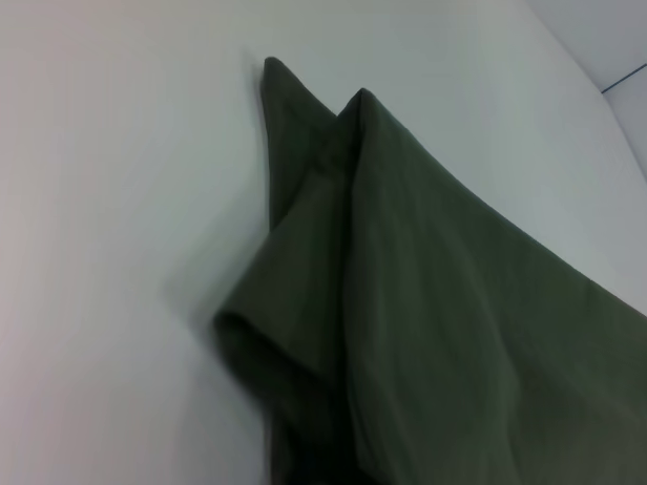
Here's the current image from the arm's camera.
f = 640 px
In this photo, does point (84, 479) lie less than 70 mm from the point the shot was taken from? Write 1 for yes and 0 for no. 0
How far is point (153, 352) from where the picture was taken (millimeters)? 187
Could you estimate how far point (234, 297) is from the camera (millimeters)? 202
